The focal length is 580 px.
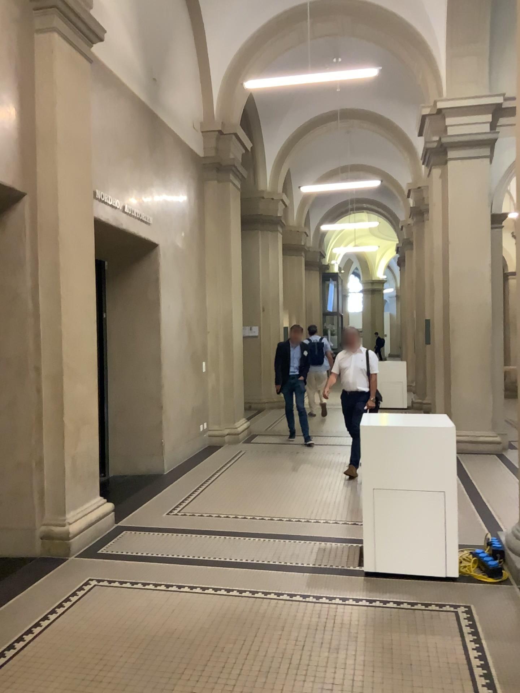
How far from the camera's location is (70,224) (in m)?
4.45

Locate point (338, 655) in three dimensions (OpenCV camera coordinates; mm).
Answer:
(399, 1583, 2898)

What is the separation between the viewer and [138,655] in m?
2.92

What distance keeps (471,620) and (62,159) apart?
4.12 metres

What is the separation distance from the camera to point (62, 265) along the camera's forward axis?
439cm

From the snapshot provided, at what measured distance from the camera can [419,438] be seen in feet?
12.3

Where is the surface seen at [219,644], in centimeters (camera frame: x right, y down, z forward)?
(-21, 159, 301)

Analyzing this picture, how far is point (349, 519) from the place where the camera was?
4.85 m

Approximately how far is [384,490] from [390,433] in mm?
378

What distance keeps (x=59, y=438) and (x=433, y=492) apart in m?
2.71

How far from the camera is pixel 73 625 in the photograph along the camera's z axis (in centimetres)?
321

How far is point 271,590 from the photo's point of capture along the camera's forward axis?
3.62 m

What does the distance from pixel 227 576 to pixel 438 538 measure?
54.9 inches

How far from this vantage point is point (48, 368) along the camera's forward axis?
4.32m

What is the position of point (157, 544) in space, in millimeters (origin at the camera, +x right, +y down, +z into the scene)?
(-775, 1563, 4410)

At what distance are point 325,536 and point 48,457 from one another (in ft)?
7.21

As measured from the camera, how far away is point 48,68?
4359mm
